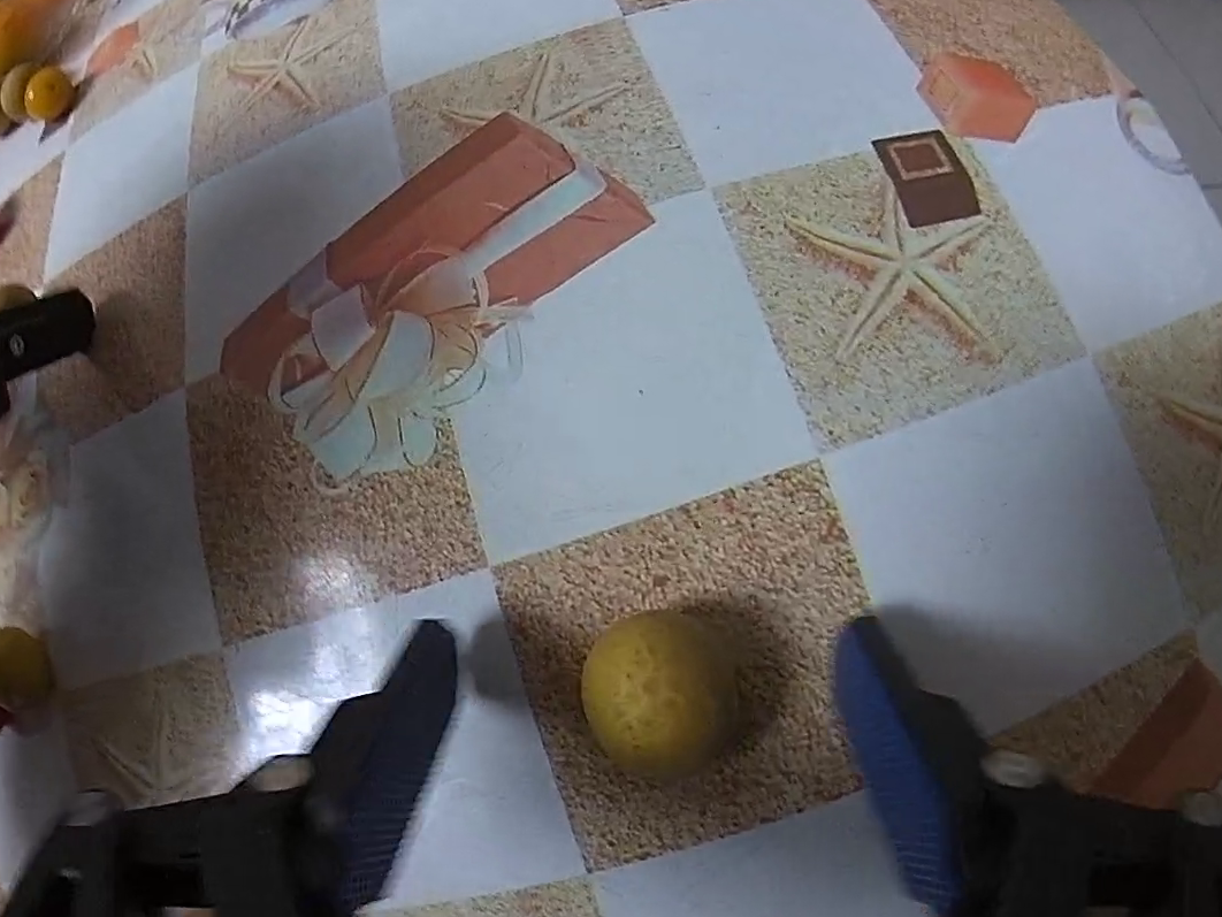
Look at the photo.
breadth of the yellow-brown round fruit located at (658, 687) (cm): 2.4
